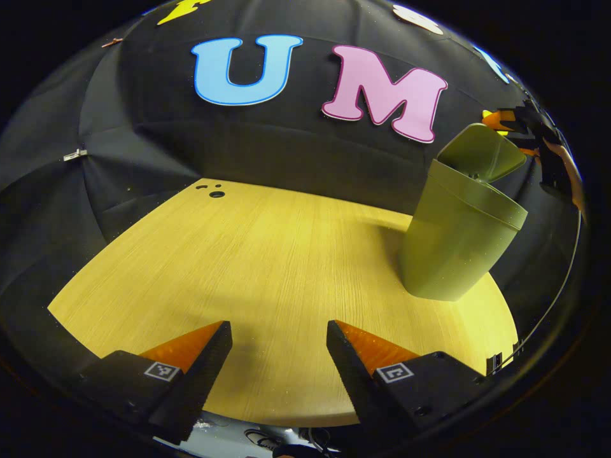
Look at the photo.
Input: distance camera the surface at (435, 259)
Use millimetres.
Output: I'd say 321 millimetres.
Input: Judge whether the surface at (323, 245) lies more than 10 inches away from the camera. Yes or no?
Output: Yes
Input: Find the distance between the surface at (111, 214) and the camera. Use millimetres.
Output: 517 millimetres.
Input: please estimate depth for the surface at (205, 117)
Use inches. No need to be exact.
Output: Maybe 20 inches.
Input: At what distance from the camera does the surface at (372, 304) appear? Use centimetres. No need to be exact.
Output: It's about 35 centimetres away.
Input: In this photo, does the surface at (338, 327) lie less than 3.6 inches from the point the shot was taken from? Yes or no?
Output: No
